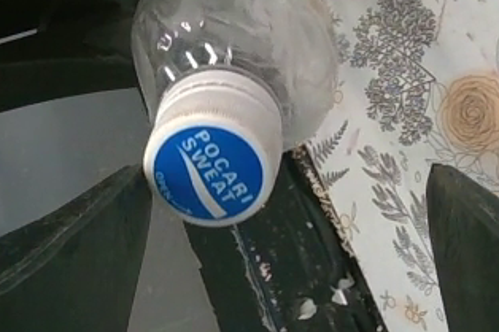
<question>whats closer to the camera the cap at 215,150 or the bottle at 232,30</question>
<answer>The cap.</answer>
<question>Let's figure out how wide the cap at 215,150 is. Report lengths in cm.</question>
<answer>About 2.8cm.</answer>
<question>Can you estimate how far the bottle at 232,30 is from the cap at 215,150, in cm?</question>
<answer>About 4.6cm.</answer>
